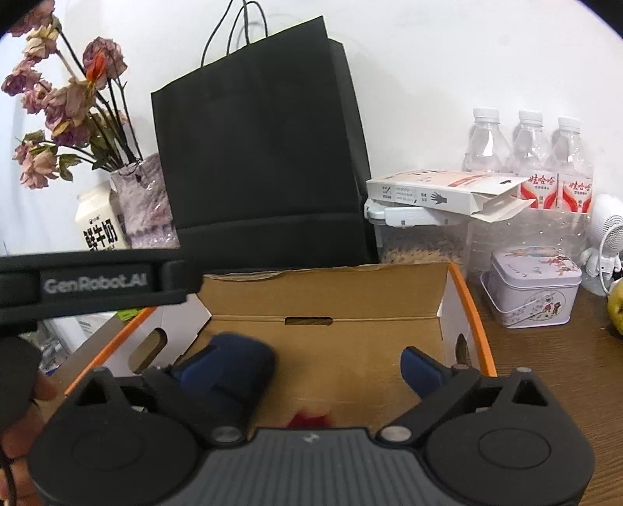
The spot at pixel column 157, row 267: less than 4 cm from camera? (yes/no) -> No
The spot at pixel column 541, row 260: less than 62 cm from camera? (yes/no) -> Yes
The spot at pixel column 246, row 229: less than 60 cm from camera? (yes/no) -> Yes
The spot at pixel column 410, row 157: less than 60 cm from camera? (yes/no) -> Yes
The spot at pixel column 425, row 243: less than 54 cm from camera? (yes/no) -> Yes
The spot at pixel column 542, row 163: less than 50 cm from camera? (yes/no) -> Yes
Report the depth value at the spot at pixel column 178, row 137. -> Depth: 30.3 cm.
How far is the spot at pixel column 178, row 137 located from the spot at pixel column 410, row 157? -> Around 30.0 cm.
